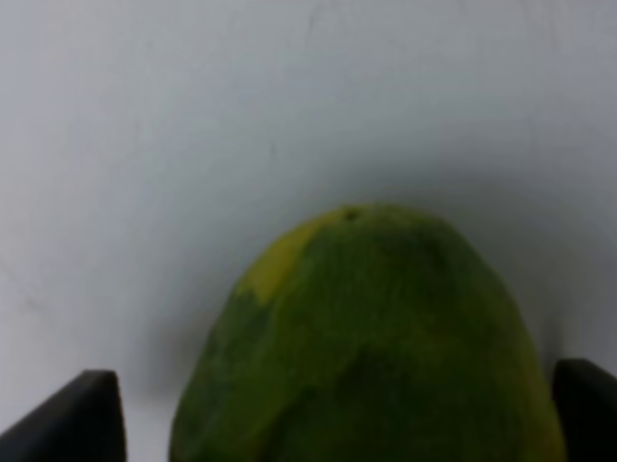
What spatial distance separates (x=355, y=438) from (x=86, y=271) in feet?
0.23

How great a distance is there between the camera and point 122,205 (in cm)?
12.2

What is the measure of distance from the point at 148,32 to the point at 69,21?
0.01 metres

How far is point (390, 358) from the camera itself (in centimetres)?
8.2

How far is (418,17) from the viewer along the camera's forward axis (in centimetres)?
11.2

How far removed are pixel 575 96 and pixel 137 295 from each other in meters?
0.09

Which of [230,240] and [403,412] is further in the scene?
[230,240]

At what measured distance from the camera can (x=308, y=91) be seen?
0.379ft

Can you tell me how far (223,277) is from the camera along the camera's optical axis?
0.12 metres

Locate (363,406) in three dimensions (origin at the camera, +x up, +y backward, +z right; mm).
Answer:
(-22, -80, 7)

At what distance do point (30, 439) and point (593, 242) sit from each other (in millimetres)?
101

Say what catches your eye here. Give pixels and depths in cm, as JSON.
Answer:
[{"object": "lime", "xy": [369, 348], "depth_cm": 8.2}]

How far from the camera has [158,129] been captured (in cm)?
11.9

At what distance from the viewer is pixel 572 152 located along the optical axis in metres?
0.12

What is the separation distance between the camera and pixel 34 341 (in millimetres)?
129

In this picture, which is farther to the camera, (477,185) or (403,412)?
(477,185)

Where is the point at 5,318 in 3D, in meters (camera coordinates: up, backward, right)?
(-0.018, -0.129, -0.061)
